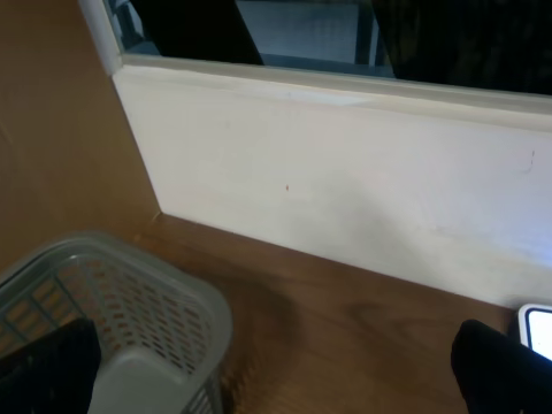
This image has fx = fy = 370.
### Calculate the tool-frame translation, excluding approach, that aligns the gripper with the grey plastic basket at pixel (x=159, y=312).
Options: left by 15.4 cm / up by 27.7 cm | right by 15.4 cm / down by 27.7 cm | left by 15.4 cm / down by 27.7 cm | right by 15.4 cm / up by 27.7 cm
left by 15.4 cm / down by 27.7 cm

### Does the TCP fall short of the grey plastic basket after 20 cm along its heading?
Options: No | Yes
Yes

